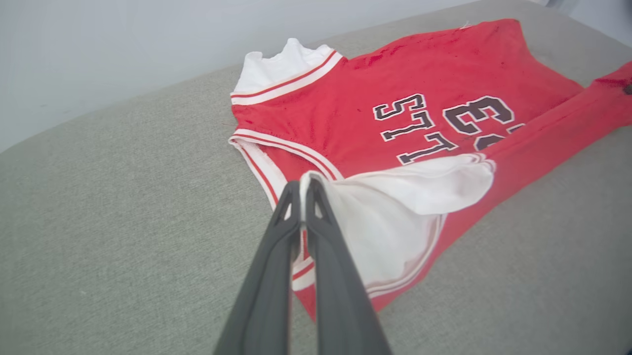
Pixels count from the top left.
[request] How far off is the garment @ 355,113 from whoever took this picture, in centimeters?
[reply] About 28.5 centimeters
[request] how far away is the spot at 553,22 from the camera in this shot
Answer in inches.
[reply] About 16.5 inches
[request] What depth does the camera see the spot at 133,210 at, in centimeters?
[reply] About 22.7 centimeters
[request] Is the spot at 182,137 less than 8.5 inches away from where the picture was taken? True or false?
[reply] False
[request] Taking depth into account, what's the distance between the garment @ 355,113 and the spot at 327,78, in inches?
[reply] About 2.8 inches
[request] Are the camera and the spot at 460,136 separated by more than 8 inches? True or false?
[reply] True
